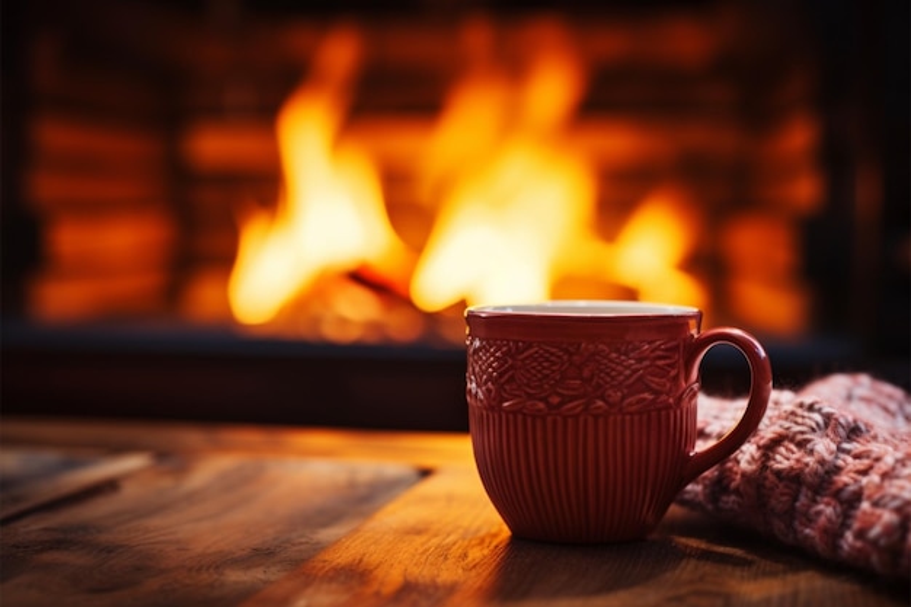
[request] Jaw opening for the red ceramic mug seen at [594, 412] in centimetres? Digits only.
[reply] 11.9
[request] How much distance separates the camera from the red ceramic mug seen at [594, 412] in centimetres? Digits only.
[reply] 71.1
